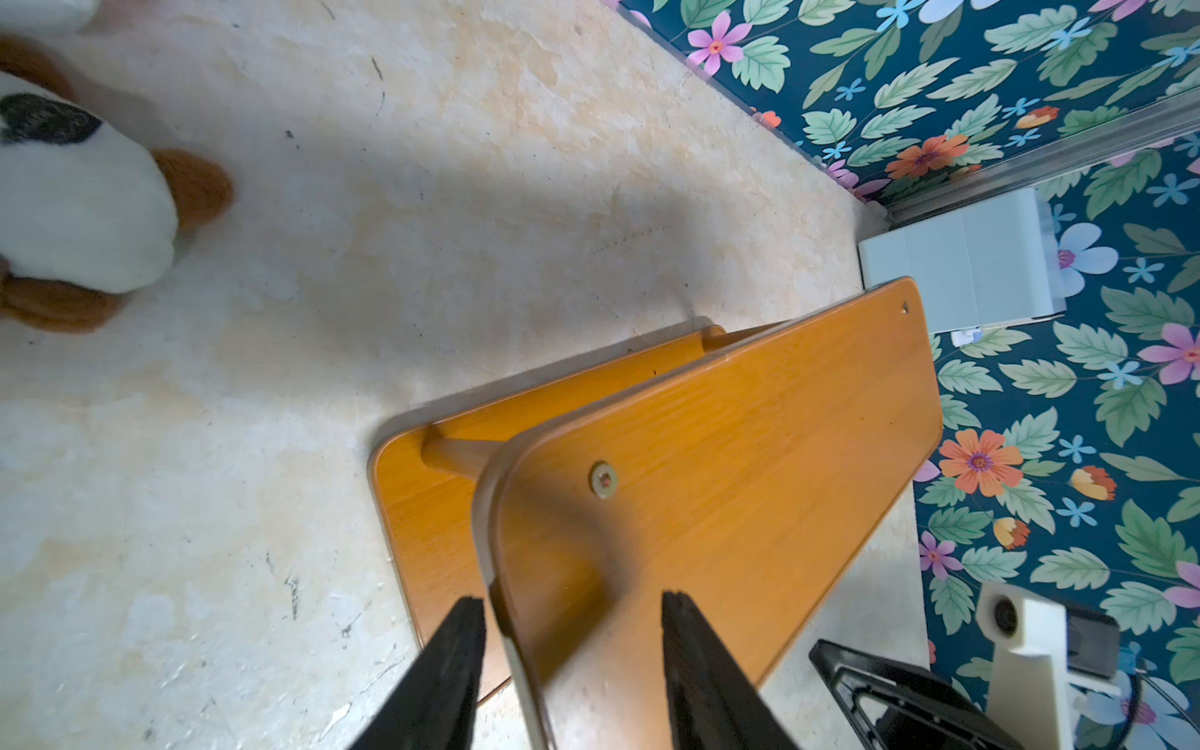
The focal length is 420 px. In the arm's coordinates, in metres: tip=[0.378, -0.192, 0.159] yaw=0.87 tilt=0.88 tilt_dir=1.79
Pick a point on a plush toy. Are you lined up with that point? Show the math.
Plush toy: at (97, 199)
Going straight down, the gripper lands at: (581, 613)
Offset right in the picture ≈ -0.115 m
Offset up in the picture ≈ 0.112 m
Picture right, in the arm's axes = (cos(yaw), sin(yaw)) = (cos(0.87), sin(0.87)) = (0.645, 0.764)
Picture up, in the arm's axes = (-sin(yaw), cos(yaw)) = (-0.764, 0.645)
Move = offset right * picture right + offset up * picture up = -0.115 * (0.645, 0.764) + 0.112 * (-0.764, 0.645) = (-0.160, -0.016) m
New position = tip + move = (0.378, -0.192) + (-0.160, -0.016) = (0.218, -0.208) m
Distance to move = sqrt((-0.160)^2 + (-0.016)^2) = 0.161 m
Lined up (within 0.02 m)? 0.161 >= 0.02, so no
